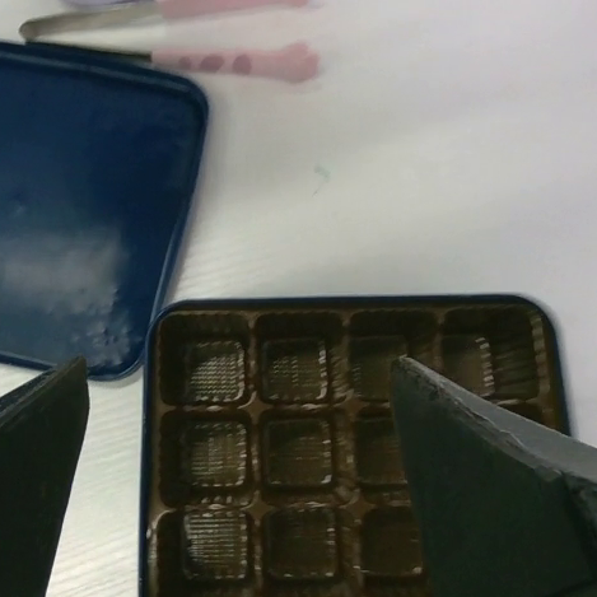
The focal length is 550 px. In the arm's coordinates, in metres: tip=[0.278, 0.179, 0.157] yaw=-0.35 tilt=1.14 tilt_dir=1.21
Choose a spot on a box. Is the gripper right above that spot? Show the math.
Box: at (343, 303)
Where the gripper would land: (236, 399)
Offset right in the picture ~ 0.048 m
Offset up in the picture ~ 0.042 m
Picture right, in the arm's axes = (cos(yaw), sin(yaw)) = (cos(-0.35), sin(-0.35)) = (0.939, -0.343)
Picture up, in the arm's axes = (-sin(yaw), cos(yaw)) = (0.343, 0.939)
Move = offset right * picture right + offset up * picture up = 0.048 * (0.939, -0.343) + 0.042 * (0.343, 0.939) = (0.059, 0.023) m
Target = tip + move = (0.278, 0.179) + (0.059, 0.023) = (0.337, 0.202) m
Length of the move = sqrt(0.059**2 + 0.023**2) = 0.063 m
Lined up (within 0.02 m)? 0.063 >= 0.02, so no
